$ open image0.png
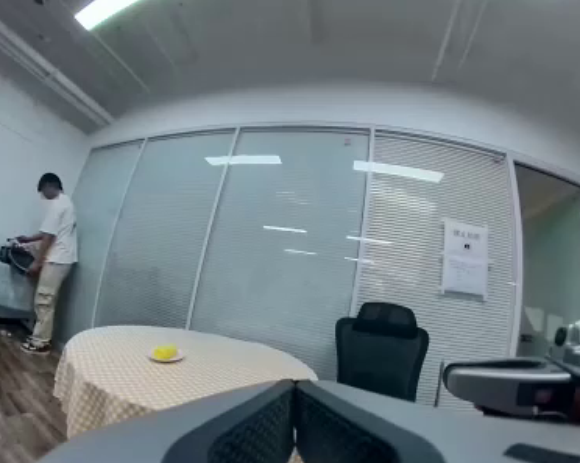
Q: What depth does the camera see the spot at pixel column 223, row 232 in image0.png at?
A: The distance from the camera to the spot at pixel column 223, row 232 in image0.png is 1.67 m.
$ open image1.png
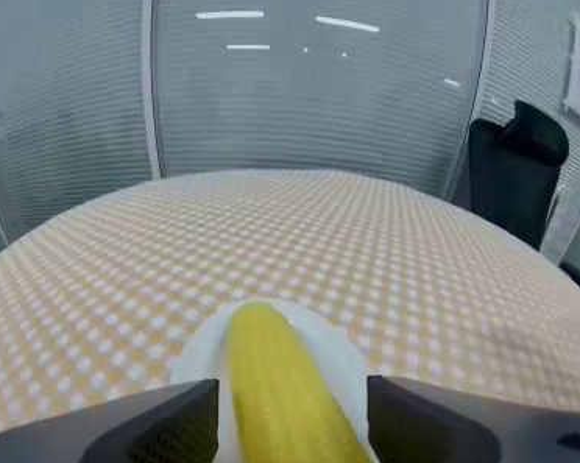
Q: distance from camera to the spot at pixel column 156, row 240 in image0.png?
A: The spot at pixel column 156, row 240 in image0.png is at a depth of 1.76 m.
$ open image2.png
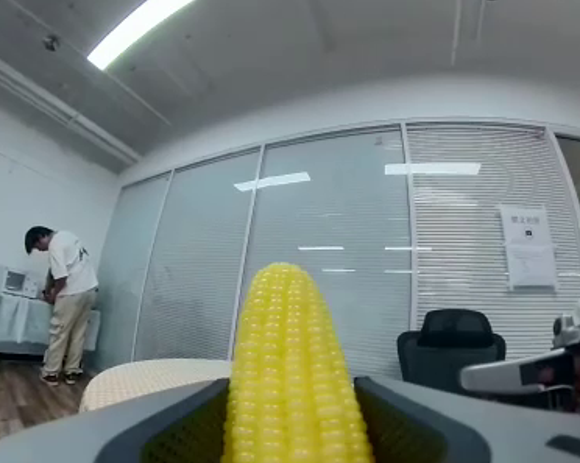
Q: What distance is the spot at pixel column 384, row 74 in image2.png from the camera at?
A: The estimated depth of the spot at pixel column 384, row 74 in image2.png from the camera is 1.82 m.
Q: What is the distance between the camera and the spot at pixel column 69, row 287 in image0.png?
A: The distance from the camera to the spot at pixel column 69, row 287 in image0.png is 1.82 m.
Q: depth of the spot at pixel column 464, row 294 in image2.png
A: The distance between the lens and the spot at pixel column 464, row 294 in image2.png is 1.05 m.
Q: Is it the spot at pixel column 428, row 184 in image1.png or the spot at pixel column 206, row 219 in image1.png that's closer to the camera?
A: Comparing the spot at pixel column 428, row 184 in image1.png with the spot at pixel column 206, row 219 in image1.png, the nearer to the camera is the spot at pixel column 206, row 219 in image1.png.
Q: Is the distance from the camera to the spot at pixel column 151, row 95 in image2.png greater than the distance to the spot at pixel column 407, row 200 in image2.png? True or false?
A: True.
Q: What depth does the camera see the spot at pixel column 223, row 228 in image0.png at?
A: From the lens, the spot at pixel column 223, row 228 in image0.png is about 1.68 m away.
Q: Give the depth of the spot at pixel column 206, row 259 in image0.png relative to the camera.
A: From the lens, the spot at pixel column 206, row 259 in image0.png is about 1.63 m away.
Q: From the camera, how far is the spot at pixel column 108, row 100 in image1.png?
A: From the lens, the spot at pixel column 108, row 100 in image1.png is about 0.63 m away.
